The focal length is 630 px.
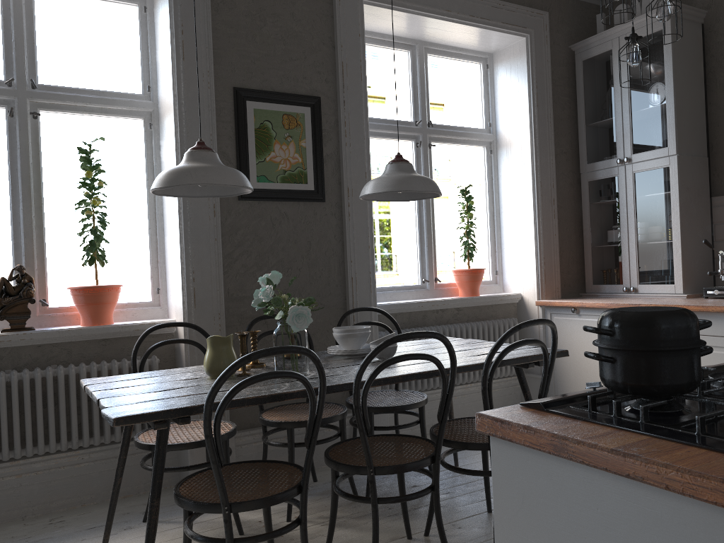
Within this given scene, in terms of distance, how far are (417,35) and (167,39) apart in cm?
182

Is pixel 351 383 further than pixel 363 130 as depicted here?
No

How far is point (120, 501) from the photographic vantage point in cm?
321

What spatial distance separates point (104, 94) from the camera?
135 inches

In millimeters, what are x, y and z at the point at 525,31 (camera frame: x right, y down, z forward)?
(986, -1732, 4518)

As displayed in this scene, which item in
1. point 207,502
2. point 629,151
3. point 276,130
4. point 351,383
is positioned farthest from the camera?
point 629,151

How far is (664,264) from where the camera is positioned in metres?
4.17

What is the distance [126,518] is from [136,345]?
83 centimetres

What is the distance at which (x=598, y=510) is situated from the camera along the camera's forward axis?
93cm

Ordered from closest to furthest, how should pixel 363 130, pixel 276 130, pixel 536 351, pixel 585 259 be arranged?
1. pixel 536 351
2. pixel 276 130
3. pixel 363 130
4. pixel 585 259

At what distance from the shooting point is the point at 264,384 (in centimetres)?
228

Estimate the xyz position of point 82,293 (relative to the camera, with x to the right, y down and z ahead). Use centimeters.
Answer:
(-155, 11, 316)

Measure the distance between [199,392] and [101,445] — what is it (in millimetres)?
1398

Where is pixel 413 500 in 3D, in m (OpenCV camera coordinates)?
(0.12, 1.11, 3.03)

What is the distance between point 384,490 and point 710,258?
8.82 feet

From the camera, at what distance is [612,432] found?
3.22 ft

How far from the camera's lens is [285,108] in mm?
3562

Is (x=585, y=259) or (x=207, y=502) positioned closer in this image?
(x=207, y=502)

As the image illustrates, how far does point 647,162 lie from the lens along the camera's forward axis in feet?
13.9

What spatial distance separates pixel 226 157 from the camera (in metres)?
3.39

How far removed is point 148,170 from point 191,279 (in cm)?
76

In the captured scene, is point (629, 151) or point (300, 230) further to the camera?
point (629, 151)

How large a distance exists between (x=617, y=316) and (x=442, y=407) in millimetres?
1247
